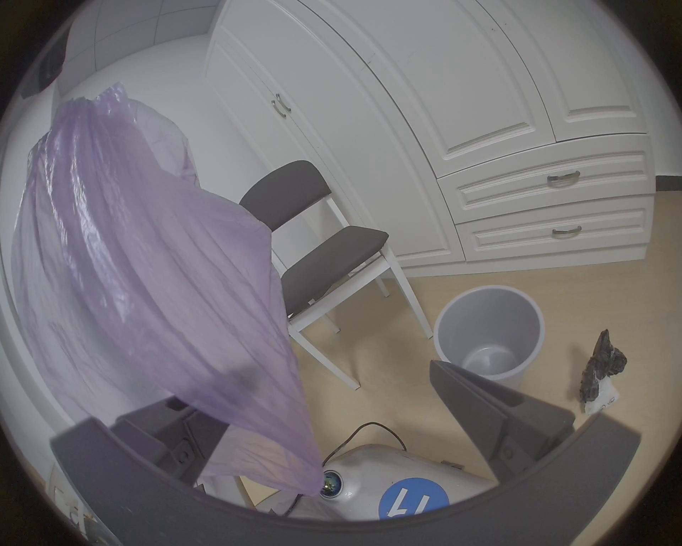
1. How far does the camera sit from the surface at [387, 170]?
62.1 cm
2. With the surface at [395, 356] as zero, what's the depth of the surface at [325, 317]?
32.6 cm
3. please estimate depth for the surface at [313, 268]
55.6 cm
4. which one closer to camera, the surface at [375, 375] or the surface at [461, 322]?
the surface at [461, 322]
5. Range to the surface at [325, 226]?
105.5 cm
